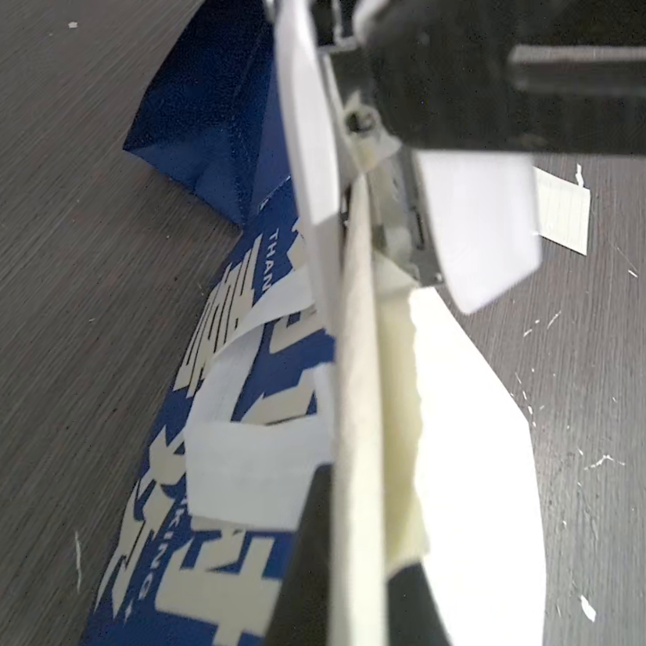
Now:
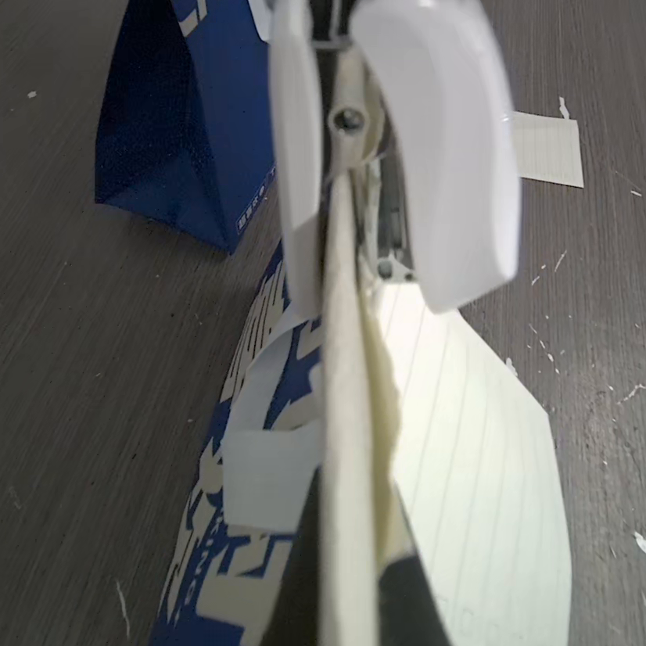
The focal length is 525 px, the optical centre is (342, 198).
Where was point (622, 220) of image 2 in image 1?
[616, 296]
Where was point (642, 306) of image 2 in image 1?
[621, 381]
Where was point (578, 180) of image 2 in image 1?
[582, 247]
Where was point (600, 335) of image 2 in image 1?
[579, 399]
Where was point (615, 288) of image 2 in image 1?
[599, 358]
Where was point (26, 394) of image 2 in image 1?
[16, 322]
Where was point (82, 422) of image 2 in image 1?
[67, 364]
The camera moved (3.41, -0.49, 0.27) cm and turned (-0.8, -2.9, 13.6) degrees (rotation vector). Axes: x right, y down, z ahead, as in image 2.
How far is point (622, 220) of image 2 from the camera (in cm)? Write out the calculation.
In image 1: (616, 296)
Lens distortion: small
With the camera's turn undone = (616, 296) rotated by (0.8, 2.9, -13.6) degrees = (665, 219)
Disparity in x = 665 - 622 = 43 px
Pixels from centre = 665 - 342 = 323 px
Depth = (focal length * move right - pixels from centre * move ahead) / disparity = (525 * 3.41 - 323 * 0.27) / 43 = (1790.25 - 87.21) / 43 = 1703.04 / 43 = 39.6 cm
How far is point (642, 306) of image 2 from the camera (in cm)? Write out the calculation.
In image 1: (621, 381)
Lens distortion: small, but non-square pixels can throw off triangulation
Depth ≈ 36.2 cm
